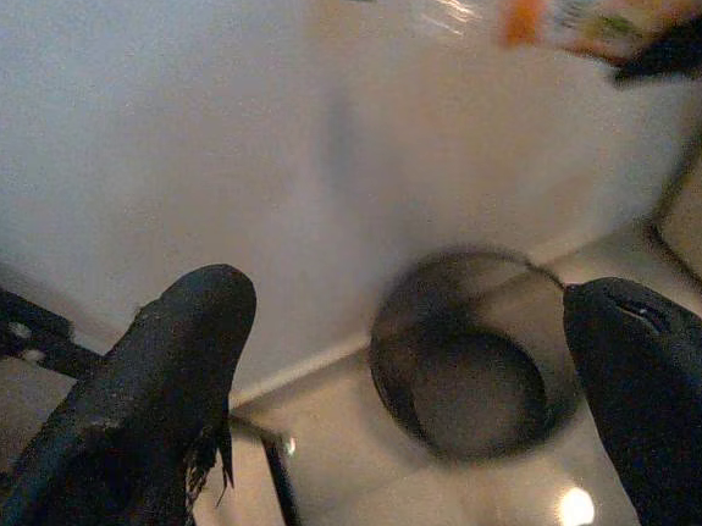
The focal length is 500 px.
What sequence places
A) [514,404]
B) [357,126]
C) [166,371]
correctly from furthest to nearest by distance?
[514,404] → [357,126] → [166,371]

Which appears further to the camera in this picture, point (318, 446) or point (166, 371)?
point (318, 446)

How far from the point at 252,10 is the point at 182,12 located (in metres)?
0.040

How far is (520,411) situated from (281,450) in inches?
15.09

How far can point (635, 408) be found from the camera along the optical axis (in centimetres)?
7.7

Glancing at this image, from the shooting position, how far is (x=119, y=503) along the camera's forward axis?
0.062 m

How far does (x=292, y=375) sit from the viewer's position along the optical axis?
2.678 feet

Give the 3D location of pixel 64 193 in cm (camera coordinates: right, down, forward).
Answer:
(-20.2, -4.9, 35.1)

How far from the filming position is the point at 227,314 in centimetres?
9.1

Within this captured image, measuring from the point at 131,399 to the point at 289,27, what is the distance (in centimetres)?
30.2

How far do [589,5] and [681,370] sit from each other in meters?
0.195

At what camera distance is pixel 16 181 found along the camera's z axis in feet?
1.079

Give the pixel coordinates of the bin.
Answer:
[475, 376]

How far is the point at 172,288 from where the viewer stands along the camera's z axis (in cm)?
8.9

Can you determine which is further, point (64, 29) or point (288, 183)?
point (288, 183)

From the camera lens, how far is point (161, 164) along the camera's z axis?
1.200 feet

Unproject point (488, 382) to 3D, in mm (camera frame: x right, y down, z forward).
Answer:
(221, 192, 794)

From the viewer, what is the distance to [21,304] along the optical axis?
36.7 centimetres
